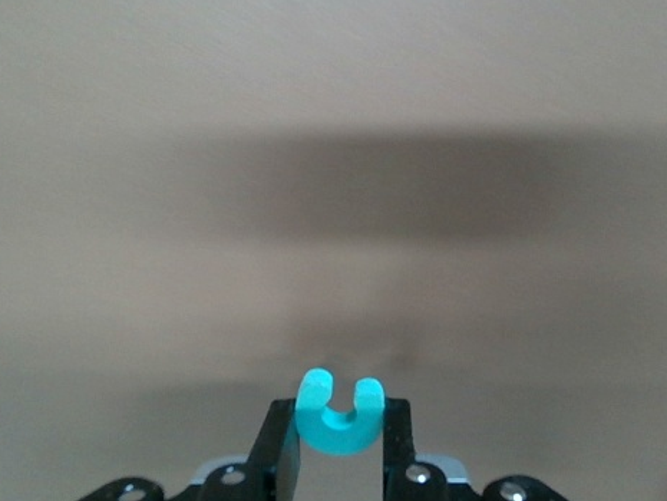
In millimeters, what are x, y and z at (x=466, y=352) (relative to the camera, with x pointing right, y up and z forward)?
(40, -30, 165)

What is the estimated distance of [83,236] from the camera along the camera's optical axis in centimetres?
16.5

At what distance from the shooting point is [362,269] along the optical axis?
160mm

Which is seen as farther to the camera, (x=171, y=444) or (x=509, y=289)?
(x=171, y=444)

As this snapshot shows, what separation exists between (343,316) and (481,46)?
0.084 meters

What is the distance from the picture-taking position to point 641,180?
5.64 inches

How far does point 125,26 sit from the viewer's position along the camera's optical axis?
144mm

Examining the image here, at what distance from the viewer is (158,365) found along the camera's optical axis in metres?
0.177

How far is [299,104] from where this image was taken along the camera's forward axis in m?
0.146

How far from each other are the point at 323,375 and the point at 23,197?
0.324 feet

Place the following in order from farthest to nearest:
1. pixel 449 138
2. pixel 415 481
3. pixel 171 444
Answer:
pixel 171 444, pixel 449 138, pixel 415 481

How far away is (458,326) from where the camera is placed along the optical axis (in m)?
0.163

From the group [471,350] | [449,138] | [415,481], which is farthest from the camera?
[471,350]

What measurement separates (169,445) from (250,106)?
0.112 meters

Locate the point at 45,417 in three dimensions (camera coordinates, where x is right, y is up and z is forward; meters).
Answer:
(-0.092, -0.053, 0.187)

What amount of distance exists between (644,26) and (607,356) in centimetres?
9.3

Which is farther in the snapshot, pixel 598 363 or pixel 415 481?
pixel 598 363

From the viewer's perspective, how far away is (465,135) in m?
0.144

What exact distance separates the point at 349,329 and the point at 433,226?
4.0 centimetres

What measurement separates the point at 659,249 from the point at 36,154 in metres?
0.176

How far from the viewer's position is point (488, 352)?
165 mm

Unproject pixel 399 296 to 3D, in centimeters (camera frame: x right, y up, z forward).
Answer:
(1.9, -1.3, 16.1)

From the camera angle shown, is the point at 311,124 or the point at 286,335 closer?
the point at 311,124
